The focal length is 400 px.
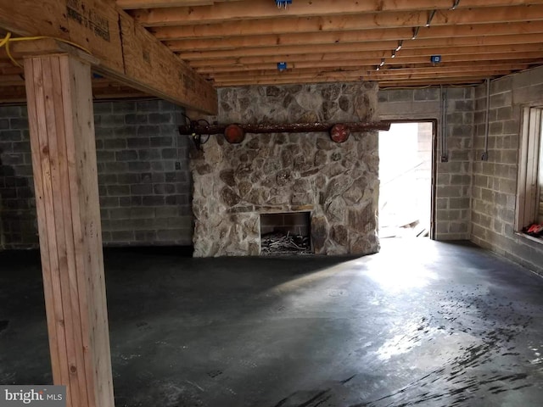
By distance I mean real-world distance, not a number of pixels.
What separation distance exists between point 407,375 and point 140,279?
3357mm

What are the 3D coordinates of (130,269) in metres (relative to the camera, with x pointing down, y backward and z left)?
(0.87, -5.33, 1.87)

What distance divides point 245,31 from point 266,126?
239cm

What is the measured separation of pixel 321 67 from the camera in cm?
448

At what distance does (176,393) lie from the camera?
8.45ft

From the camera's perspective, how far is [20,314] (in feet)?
12.9

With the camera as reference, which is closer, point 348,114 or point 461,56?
point 461,56

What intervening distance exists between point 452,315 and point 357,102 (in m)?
3.09

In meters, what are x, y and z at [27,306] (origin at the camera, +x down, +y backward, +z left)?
(1.06, -4.14, 2.51)

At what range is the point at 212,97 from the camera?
5.26 meters

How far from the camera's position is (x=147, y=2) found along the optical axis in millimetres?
2371

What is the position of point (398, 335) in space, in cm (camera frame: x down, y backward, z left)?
(107, -327, -103)

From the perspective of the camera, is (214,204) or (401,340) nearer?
(401,340)

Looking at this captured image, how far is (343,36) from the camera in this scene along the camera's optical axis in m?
3.34

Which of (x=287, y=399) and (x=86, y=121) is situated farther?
(x=287, y=399)

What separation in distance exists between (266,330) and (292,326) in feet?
0.75

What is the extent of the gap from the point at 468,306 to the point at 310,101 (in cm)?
323

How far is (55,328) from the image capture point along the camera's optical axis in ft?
6.09

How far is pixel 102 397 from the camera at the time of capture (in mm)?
1984

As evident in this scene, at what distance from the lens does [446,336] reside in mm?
3215

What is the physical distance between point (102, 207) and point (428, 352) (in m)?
5.40

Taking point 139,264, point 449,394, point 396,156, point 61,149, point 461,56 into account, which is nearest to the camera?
point 61,149

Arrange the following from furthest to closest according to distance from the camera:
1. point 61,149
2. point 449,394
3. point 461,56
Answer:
1. point 461,56
2. point 449,394
3. point 61,149
